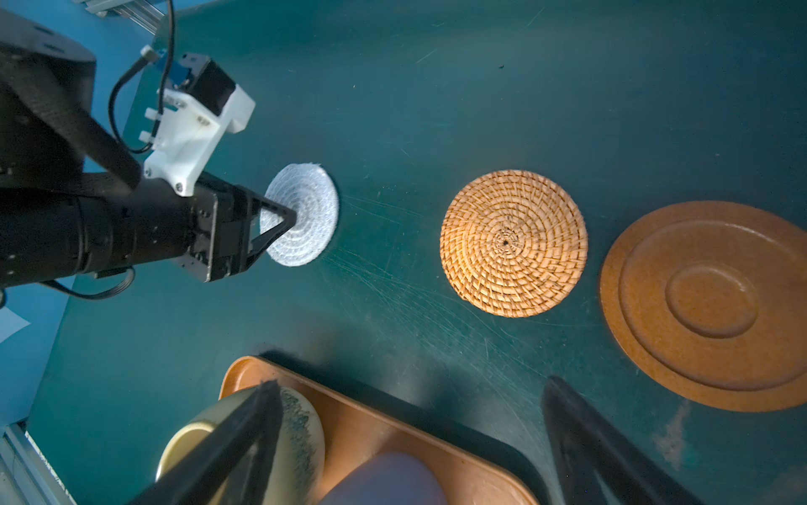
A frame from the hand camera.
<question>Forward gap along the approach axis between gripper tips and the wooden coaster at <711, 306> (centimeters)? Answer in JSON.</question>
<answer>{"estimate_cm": 6.7}</answer>
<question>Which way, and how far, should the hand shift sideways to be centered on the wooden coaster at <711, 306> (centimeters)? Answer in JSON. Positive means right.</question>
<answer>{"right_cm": 18.2}</answer>
